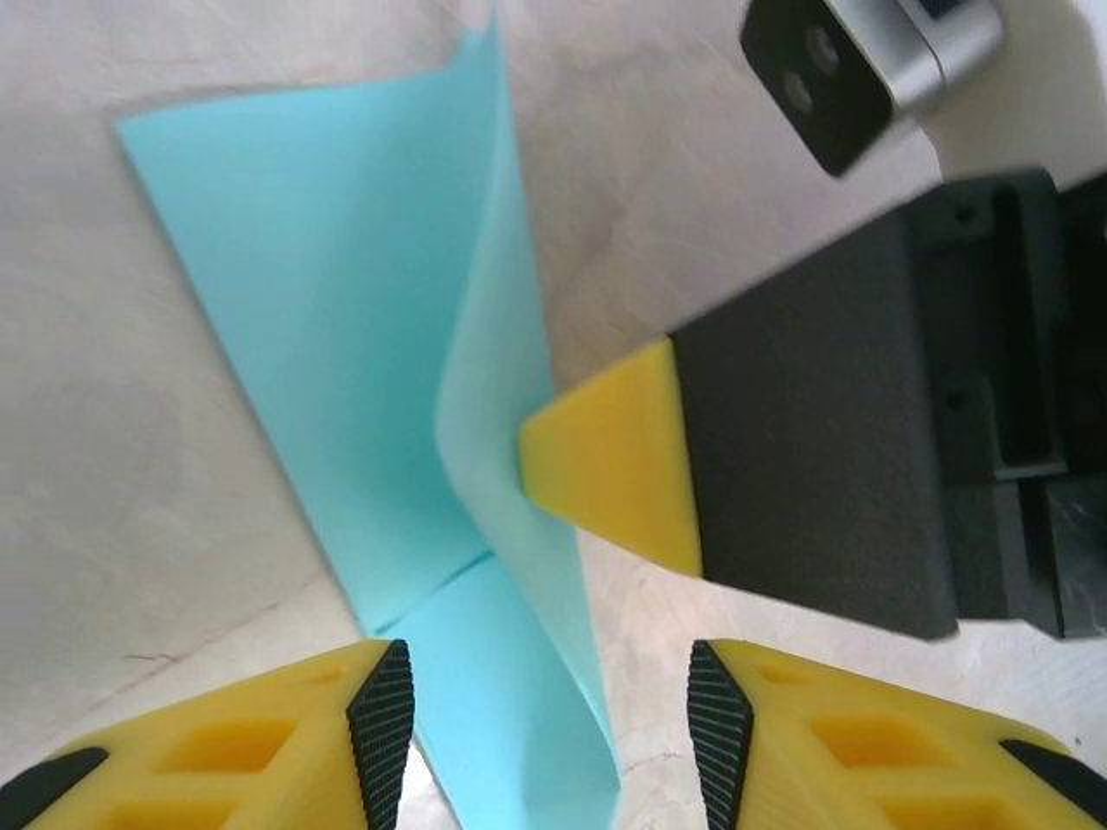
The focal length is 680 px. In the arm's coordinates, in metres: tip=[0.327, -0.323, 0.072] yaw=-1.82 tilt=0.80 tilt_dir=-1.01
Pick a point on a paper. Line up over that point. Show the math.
Paper: pixel (331, 294)
Going straight down, the gripper lands at: (396, 614)
Offset right in the picture ≈ -0.015 m
Offset up in the picture ≈ 0.062 m
Picture right, in the arm's axes = (cos(yaw), sin(yaw)) = (cos(-1.82), sin(-1.82)) = (-0.247, -0.969)
Picture up, in the arm's axes = (-sin(yaw), cos(yaw)) = (0.969, -0.247)
Move = offset right × picture right + offset up × picture up = -0.015 × (-0.247, -0.969) + 0.062 × (0.969, -0.247) = (0.064, -0.001) m
New position = tip + move = (0.327, -0.323) + (0.064, -0.001) = (0.391, -0.324) m
Length of the move = √(0.064² + (-0.001)²) = 0.064 m
Lined up already (within 0.02 m)? 0.064 ≥ 0.02, so no
